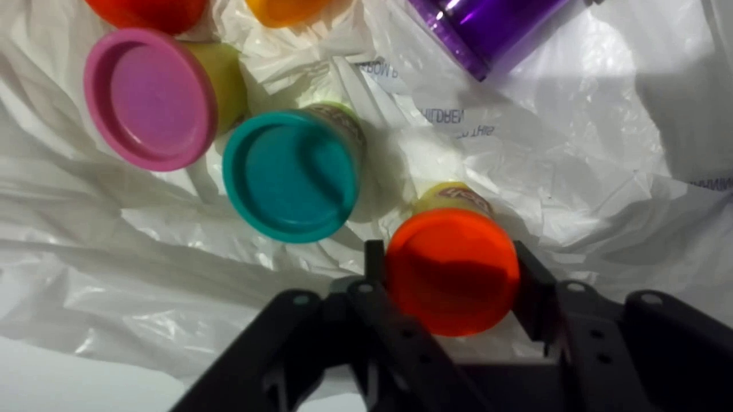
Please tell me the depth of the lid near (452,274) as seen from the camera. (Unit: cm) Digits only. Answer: 14.9
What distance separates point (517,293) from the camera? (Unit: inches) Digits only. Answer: 5.8
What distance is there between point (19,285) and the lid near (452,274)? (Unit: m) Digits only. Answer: 0.140
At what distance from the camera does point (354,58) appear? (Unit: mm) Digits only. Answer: 168
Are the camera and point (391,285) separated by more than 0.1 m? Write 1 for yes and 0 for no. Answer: 1
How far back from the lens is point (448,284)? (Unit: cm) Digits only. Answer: 15.0
